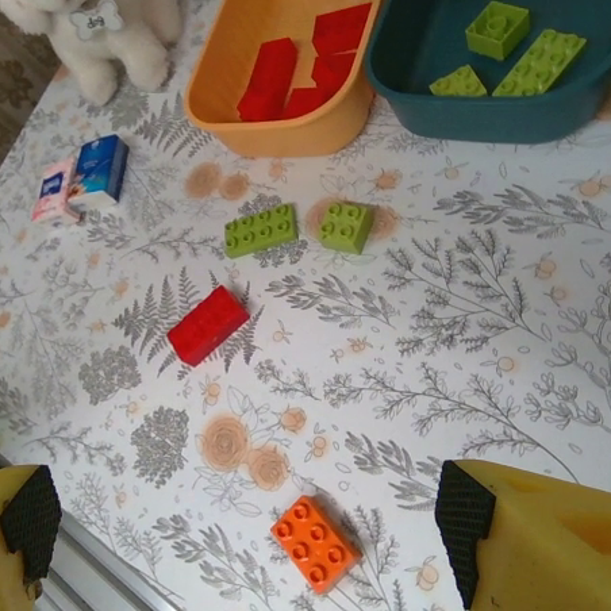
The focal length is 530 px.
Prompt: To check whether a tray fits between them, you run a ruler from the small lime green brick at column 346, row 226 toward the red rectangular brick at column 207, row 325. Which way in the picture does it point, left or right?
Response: left

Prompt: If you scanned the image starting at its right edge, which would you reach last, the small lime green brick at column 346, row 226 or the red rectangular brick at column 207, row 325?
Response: the red rectangular brick

